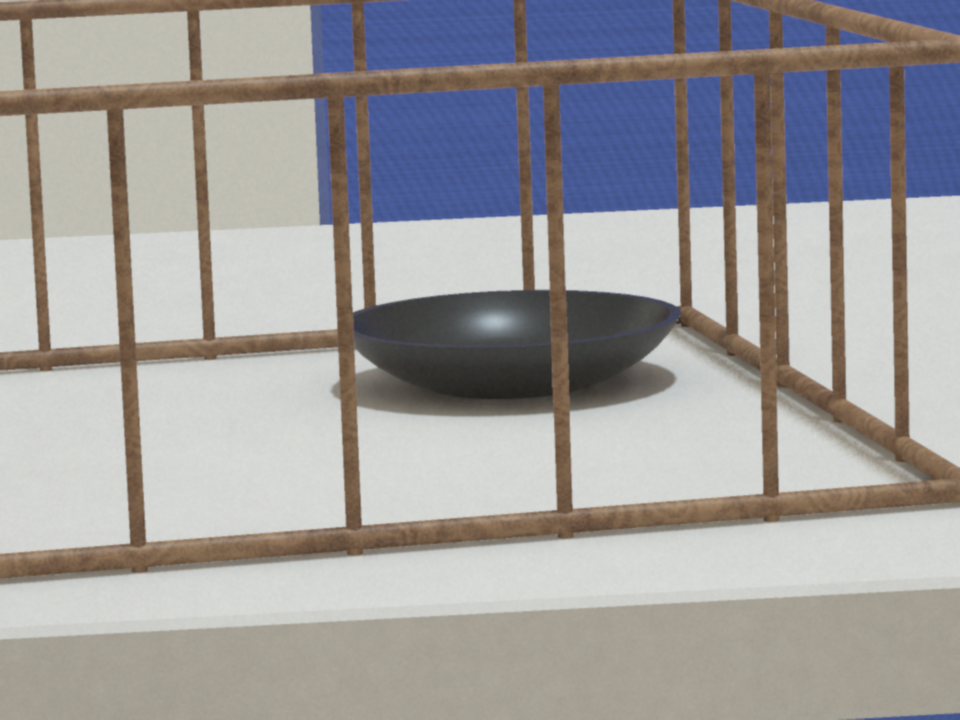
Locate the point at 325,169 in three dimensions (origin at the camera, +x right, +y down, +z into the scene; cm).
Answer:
(-8.4, -10.4, 195.0)

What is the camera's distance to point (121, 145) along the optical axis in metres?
0.776

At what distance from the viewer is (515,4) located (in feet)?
3.468

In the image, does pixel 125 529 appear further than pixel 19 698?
Yes

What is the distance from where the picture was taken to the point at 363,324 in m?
1.011

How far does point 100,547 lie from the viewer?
791 millimetres

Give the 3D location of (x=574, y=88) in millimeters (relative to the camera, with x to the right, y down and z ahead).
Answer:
(50, -144, 1910)

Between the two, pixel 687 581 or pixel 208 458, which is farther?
pixel 208 458

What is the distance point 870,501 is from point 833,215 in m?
0.121

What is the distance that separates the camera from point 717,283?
116.4 centimetres

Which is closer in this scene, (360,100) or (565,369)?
(565,369)

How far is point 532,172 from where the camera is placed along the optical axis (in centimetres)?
191.6

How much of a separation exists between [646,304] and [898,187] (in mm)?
161

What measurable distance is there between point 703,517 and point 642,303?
0.210 metres

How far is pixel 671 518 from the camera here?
2.669 feet

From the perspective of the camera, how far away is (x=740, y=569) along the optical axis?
775mm

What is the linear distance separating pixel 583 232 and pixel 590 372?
32.6cm
